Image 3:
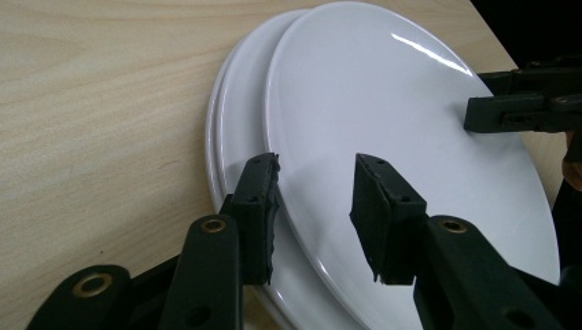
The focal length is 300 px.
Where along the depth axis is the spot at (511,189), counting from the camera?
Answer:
Roughly 21.2 cm.
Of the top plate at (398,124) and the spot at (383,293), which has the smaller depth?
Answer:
The spot at (383,293) is closer to the camera.
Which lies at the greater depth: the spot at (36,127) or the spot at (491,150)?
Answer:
The spot at (491,150) is farther.
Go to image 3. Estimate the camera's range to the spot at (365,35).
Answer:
Estimated at 19.6 cm.
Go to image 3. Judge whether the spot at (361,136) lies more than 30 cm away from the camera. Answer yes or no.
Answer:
No.
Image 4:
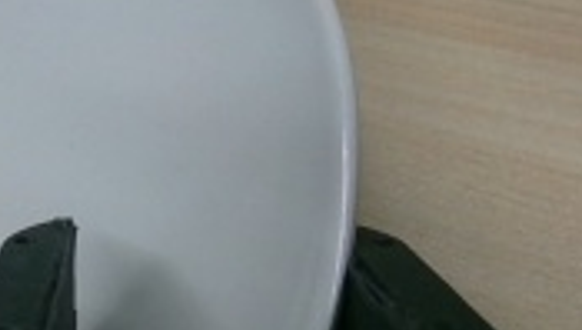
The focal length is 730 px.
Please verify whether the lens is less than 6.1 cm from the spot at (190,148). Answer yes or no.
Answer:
No.
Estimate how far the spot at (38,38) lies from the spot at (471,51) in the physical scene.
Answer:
Around 9.0 cm.
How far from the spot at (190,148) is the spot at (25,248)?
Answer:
Straight line: 4.1 cm.
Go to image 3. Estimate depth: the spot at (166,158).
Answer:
That's 12.2 cm.
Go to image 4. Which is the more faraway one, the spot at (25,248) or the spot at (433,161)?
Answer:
I think the spot at (433,161).
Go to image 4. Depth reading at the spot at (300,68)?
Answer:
Roughly 10.8 cm from the viewpoint.
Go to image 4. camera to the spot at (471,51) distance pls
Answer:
It's 15.2 cm away.
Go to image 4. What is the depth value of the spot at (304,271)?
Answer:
Roughly 9.3 cm from the viewpoint.
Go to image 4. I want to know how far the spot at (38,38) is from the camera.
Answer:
That's 15.8 cm.
